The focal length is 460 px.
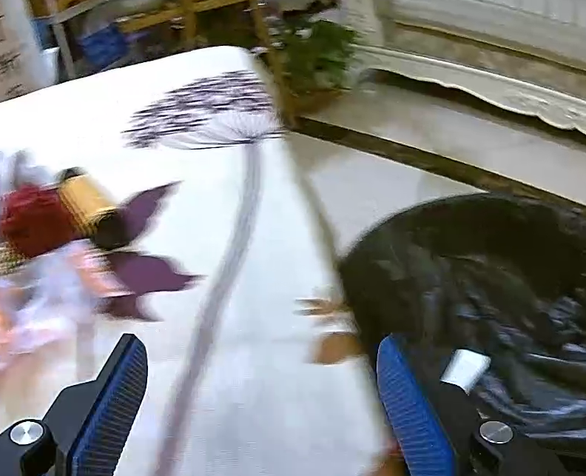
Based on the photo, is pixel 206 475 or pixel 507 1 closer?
pixel 206 475

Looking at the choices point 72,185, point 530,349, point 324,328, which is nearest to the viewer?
point 324,328

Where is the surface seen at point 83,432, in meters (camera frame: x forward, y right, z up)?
(0.073, -0.038, -0.036)

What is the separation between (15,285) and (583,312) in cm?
39.5

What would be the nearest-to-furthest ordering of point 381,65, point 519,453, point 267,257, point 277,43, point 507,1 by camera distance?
point 519,453 → point 267,257 → point 507,1 → point 277,43 → point 381,65

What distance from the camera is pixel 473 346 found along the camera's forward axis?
12.78 inches

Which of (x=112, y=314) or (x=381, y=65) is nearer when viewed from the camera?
(x=112, y=314)

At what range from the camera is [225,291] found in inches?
7.69

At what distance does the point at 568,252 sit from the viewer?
1.083 feet

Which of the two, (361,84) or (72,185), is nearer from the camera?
(72,185)

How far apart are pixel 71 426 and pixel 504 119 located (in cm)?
164.0

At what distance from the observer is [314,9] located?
2.43 metres

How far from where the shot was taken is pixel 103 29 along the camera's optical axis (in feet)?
4.20

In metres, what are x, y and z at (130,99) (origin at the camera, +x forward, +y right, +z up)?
(0.357, -0.136, 0.117)

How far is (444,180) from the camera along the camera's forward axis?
4.075 ft

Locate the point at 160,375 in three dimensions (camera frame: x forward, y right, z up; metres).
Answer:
(0.166, -0.051, -0.054)

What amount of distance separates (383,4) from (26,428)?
159.7 centimetres

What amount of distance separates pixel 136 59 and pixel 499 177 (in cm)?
122.8

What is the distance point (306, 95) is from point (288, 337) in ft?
4.54

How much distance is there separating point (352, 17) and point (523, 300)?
1.40m

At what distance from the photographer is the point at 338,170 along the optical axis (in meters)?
1.31

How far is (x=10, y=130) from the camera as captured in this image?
1.146 feet

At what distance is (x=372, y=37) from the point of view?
1483mm
